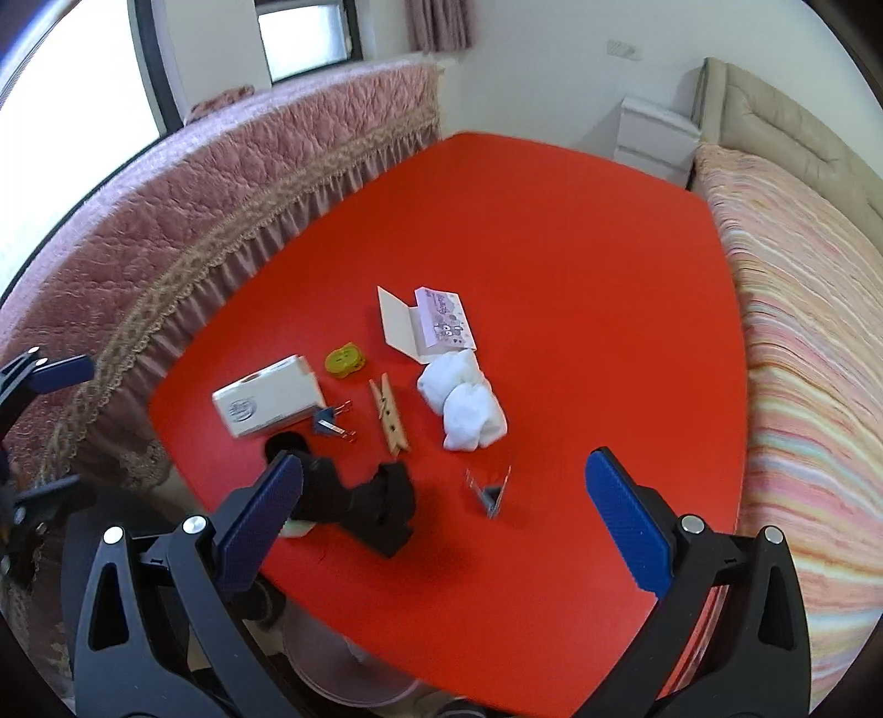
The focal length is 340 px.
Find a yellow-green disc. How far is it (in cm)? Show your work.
Location: (346, 358)
Edge pixels: (326, 371), (362, 352)
Size in pixels = sqrt((362 - 326)^2 + (371 - 352)^2) = 41 px
True size: about 3.2 cm
Distance from the camera = focal length * true size / size in pixels = 340 * 3.2 / 41 = 26.5 cm
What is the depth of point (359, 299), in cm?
31.3
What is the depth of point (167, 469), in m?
0.355
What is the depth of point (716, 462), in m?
0.191
